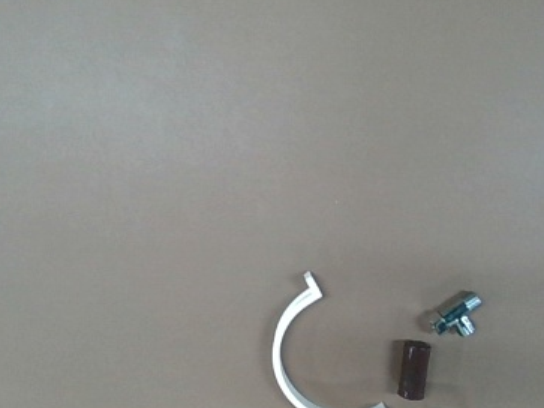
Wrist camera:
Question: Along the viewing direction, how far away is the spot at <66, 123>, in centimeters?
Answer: Roughly 64.6 centimeters

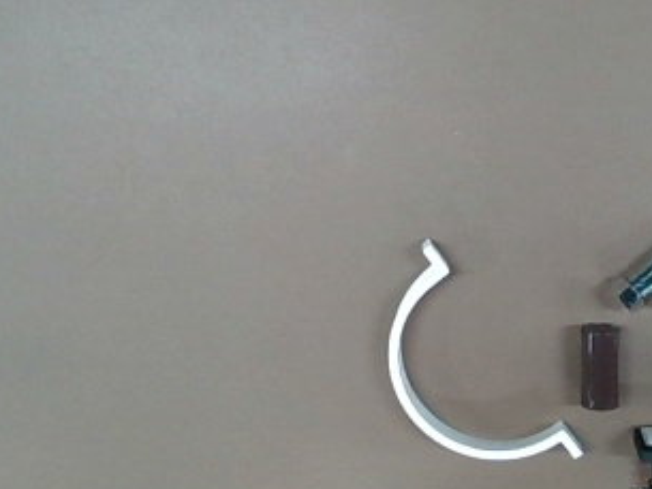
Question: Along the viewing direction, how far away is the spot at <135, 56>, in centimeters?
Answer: Roughly 65.1 centimeters

